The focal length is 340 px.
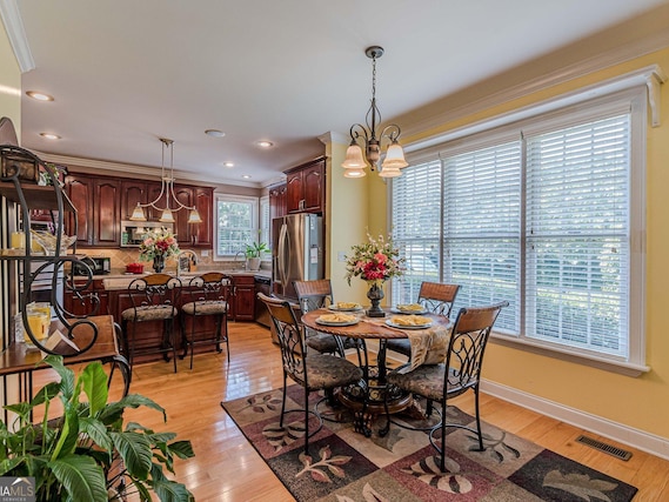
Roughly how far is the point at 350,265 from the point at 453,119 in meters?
1.83

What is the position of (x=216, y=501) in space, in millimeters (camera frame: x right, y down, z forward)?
(-619, 1321, 1811)

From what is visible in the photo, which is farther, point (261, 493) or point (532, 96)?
point (532, 96)

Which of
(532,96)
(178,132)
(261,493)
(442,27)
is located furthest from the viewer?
(178,132)

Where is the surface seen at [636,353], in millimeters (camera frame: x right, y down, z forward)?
(2019, 683, 2278)

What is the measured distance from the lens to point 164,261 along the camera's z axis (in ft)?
15.8

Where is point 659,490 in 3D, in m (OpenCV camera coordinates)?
(1.80, 1.33, 1.89)

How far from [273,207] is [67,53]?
3.71 meters

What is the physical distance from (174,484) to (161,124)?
3.95m

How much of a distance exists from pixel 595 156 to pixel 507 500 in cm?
234

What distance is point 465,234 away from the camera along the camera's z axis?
337cm

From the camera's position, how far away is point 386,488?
1896 mm

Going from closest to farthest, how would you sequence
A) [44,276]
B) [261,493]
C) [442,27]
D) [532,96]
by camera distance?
1. [261,493]
2. [442,27]
3. [532,96]
4. [44,276]

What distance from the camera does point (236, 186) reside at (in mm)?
7054

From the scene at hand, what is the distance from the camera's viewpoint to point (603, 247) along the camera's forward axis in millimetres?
2454

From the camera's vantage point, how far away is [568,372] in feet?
8.57

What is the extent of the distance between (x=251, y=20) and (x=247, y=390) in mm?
2978

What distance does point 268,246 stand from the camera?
7.02m

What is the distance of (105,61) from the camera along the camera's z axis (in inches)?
104

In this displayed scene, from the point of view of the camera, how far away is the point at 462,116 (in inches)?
128

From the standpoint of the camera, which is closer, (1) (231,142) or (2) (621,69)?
(2) (621,69)

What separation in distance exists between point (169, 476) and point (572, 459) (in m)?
2.46
